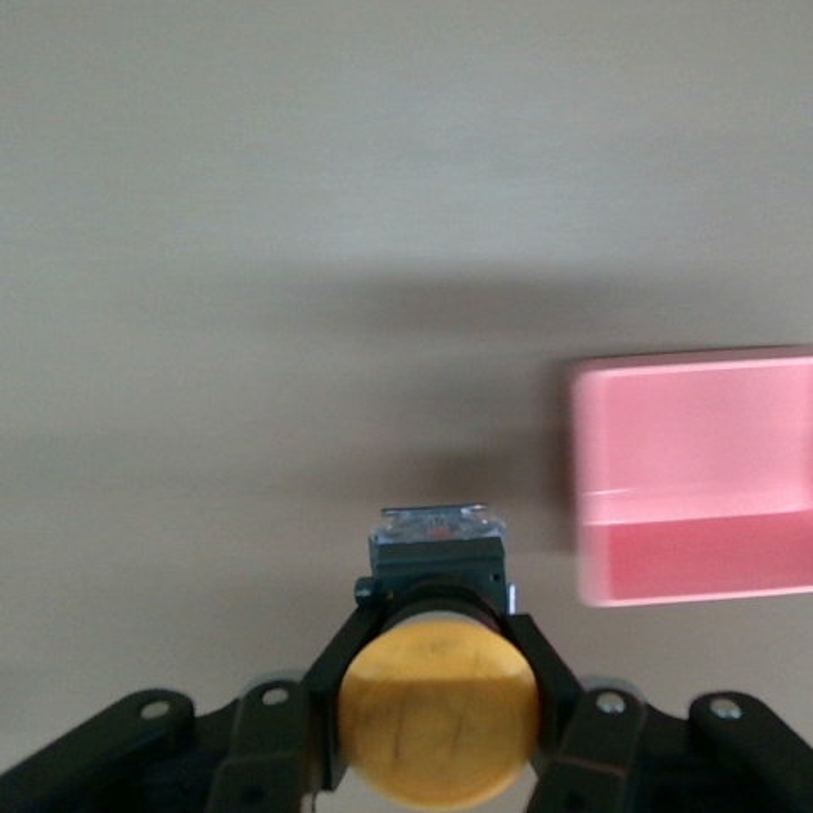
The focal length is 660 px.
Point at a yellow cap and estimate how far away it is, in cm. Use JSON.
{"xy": [437, 703], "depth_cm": 12.0}
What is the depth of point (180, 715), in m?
0.109
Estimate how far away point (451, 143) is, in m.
0.314
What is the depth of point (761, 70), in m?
0.313
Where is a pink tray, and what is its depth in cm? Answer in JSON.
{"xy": [742, 473], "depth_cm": 35.9}
